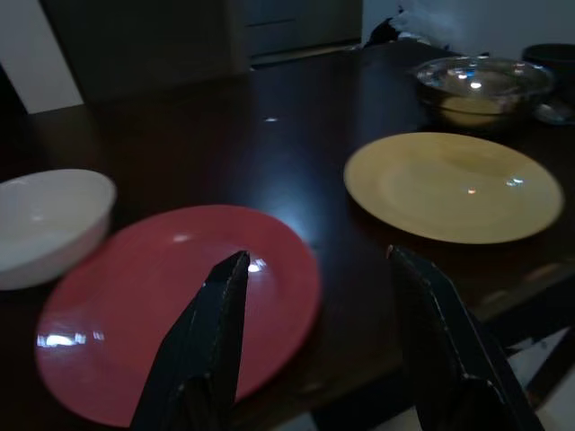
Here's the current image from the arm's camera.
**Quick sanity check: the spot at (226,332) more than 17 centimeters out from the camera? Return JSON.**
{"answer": false}

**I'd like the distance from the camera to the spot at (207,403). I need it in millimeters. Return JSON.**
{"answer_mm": 67}

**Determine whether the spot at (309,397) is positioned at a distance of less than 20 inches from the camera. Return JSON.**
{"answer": true}

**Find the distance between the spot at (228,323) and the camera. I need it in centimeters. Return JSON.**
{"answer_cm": 8.0}

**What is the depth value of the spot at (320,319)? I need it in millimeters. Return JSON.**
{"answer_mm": 272}

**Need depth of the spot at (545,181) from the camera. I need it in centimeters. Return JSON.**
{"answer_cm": 35.4}

